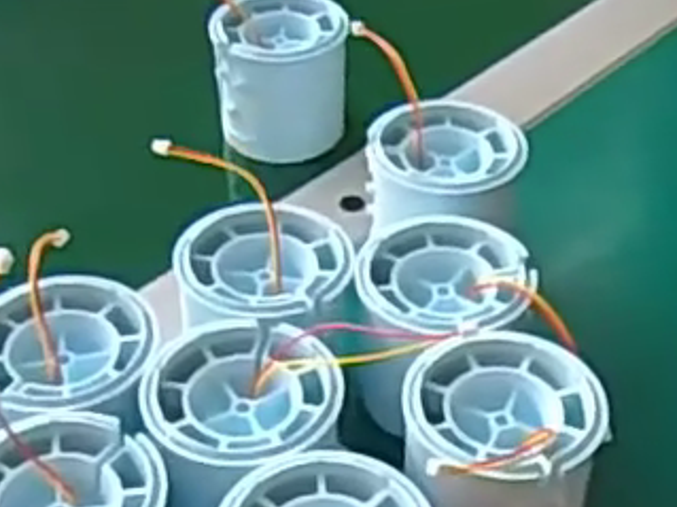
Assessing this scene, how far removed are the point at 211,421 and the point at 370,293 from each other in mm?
65

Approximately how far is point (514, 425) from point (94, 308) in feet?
0.423

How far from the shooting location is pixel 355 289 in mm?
403

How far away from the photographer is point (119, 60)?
826mm

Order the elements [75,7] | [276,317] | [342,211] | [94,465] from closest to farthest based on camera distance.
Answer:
[94,465] → [276,317] → [342,211] → [75,7]

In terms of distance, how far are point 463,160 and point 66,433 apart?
0.178 meters

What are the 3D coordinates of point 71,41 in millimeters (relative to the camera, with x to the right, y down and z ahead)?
(-164, -131, 808)

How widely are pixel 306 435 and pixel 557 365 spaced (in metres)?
0.076

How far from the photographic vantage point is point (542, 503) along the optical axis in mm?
353

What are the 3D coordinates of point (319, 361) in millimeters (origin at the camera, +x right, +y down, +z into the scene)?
(-5, 31, 374)

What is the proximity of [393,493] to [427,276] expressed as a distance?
0.091 m

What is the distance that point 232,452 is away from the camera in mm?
353

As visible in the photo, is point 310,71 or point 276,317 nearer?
point 276,317

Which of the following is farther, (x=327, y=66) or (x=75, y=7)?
(x=75, y=7)

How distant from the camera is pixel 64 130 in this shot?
0.821 metres

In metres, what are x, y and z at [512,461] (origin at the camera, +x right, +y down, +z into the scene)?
(0.046, 0.054, 0.347)

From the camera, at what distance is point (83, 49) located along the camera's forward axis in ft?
2.666

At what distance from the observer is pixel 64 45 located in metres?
0.806

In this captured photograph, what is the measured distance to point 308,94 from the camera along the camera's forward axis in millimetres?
530

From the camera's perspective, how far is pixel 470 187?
0.451 metres

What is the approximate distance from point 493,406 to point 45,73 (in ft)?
1.678

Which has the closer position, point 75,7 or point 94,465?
point 94,465

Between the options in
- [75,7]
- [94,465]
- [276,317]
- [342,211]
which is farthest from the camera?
[75,7]
